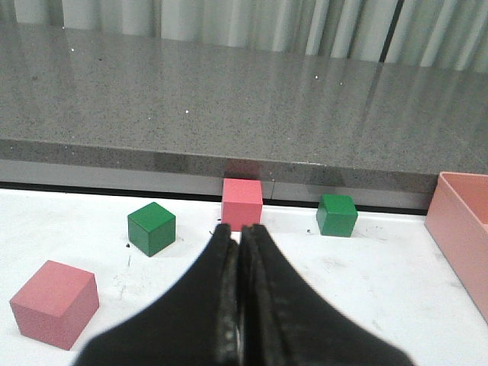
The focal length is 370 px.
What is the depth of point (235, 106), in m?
0.75
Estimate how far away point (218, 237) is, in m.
0.11
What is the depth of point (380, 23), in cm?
111.2
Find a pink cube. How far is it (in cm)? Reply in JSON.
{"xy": [55, 305], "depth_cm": 38.2}
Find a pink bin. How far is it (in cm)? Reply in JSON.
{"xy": [456, 221], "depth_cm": 55.8}
